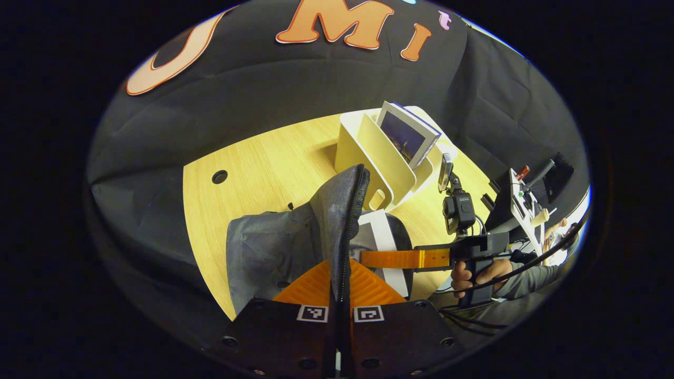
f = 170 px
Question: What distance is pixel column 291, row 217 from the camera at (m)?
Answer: Around 0.37 m.

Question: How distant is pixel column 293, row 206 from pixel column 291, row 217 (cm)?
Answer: Straight line: 5 cm.

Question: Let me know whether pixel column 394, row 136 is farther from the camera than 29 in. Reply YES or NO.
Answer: NO

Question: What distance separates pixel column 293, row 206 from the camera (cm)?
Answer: 41 cm, roughly.

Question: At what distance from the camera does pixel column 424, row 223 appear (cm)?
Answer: 43 cm.

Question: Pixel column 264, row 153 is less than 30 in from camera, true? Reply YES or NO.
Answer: YES

